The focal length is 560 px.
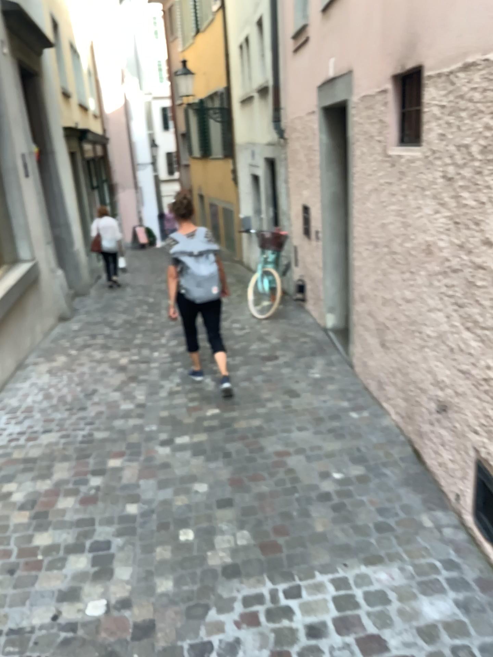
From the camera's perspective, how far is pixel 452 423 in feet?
8.00

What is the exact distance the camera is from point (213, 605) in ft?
6.90

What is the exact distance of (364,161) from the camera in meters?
3.46

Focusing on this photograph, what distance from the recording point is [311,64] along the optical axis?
454 centimetres

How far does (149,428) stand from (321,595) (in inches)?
76.5

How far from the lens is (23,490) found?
301 cm

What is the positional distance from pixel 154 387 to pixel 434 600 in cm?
297

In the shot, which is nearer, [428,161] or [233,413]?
[428,161]

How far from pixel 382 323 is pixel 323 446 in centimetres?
83

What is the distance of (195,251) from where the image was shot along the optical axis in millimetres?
4211

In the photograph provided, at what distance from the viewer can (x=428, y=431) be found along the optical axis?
2713 mm

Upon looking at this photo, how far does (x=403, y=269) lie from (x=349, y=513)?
1266 millimetres

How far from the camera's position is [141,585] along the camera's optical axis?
2.25 m

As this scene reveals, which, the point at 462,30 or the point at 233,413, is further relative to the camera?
the point at 233,413

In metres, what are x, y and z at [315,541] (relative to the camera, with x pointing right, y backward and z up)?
(0.31, -2.42, -0.96)

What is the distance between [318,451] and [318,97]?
273 centimetres

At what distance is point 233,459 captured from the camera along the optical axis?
3.25 meters

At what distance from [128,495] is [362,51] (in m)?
2.87

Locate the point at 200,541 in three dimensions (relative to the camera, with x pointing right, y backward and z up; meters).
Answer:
(-0.20, -2.51, -0.99)

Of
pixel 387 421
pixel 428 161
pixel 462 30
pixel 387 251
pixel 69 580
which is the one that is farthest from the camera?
pixel 387 421

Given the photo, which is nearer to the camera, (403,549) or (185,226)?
(403,549)

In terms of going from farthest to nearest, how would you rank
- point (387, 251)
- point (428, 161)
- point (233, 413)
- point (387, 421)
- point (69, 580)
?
point (233, 413), point (387, 421), point (387, 251), point (428, 161), point (69, 580)

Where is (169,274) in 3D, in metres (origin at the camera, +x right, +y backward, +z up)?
(-0.57, -4.19, 0.35)
